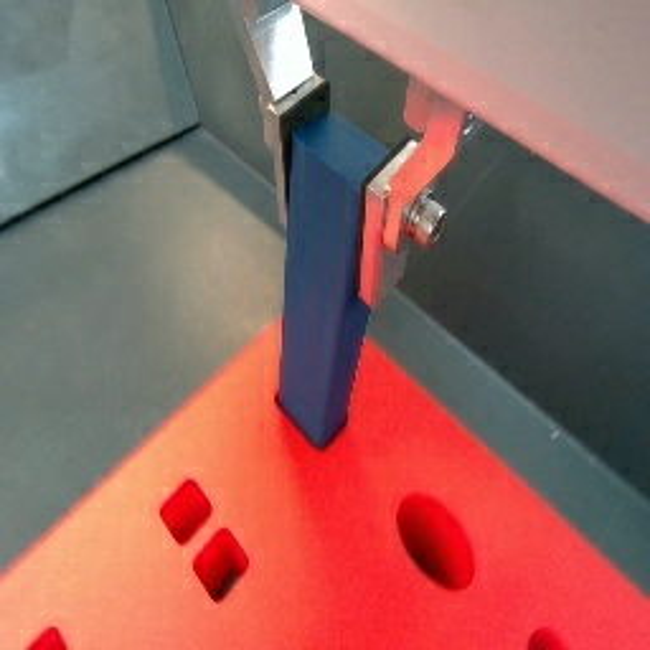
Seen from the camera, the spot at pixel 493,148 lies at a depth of 251mm.
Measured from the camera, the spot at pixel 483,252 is 271mm away.
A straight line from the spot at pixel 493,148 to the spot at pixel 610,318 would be 104mm long.
